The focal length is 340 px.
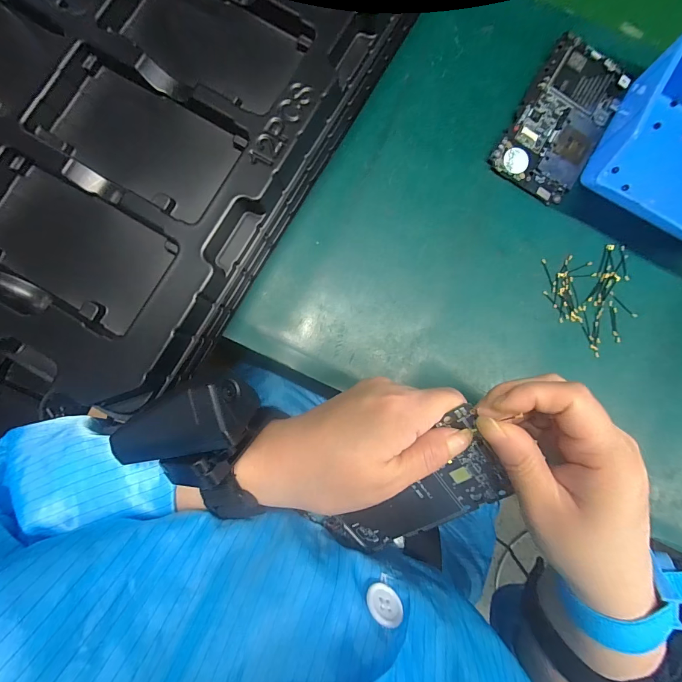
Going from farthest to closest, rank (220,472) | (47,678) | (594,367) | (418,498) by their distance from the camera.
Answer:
1. (594,367)
2. (418,498)
3. (220,472)
4. (47,678)

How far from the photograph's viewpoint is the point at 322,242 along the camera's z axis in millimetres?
262

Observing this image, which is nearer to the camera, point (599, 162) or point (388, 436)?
point (388, 436)

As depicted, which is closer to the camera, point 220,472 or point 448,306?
point 220,472

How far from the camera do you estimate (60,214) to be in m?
0.238

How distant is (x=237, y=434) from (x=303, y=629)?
8.9 centimetres

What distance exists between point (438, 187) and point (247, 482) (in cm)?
25.0

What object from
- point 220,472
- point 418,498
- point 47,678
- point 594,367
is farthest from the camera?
point 594,367

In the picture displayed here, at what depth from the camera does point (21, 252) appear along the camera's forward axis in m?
0.228

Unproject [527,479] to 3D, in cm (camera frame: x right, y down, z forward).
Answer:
(8.9, 6.7, 16.2)

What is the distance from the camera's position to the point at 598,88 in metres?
0.269

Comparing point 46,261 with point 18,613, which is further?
point 46,261

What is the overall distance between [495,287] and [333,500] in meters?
0.198

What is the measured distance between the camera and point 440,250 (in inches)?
10.36

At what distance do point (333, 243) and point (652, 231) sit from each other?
0.811ft

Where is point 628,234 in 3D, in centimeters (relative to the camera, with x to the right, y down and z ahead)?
(22.4, -8.3, 26.4)

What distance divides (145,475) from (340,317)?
15.8 centimetres

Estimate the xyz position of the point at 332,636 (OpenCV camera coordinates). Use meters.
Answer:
(-0.004, 0.130, 0.148)

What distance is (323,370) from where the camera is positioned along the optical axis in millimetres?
254

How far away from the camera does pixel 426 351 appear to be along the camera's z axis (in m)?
0.258

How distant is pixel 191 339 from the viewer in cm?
22.2

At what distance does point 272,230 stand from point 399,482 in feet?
0.617

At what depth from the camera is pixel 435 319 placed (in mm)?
258
